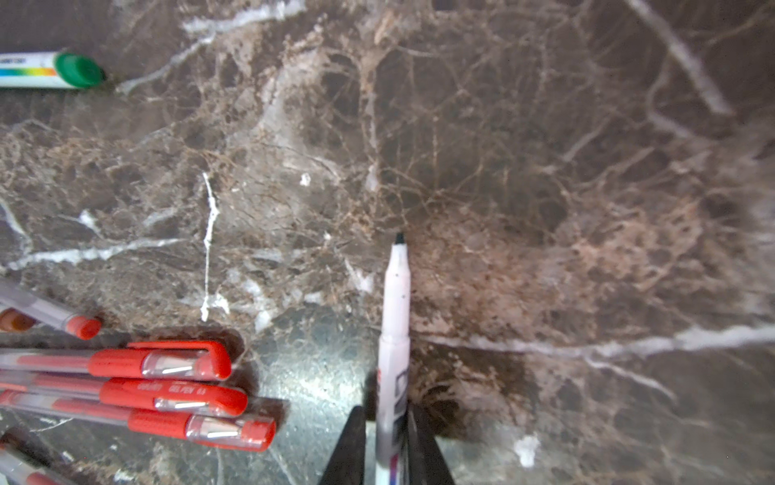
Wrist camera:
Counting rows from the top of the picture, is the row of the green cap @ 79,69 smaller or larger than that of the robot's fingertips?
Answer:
Smaller.
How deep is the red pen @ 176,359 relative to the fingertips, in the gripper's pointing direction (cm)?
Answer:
1.5 cm.
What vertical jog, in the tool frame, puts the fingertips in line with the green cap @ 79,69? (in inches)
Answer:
Up: 3.8 in.
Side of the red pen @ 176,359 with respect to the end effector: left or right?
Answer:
Left.
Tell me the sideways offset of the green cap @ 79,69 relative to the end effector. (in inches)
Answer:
Left: 4.3 in.
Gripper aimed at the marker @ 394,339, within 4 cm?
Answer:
Yes.
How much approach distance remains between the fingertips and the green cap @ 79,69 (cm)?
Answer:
5.4 cm.
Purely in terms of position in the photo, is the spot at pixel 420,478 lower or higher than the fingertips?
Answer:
Lower.
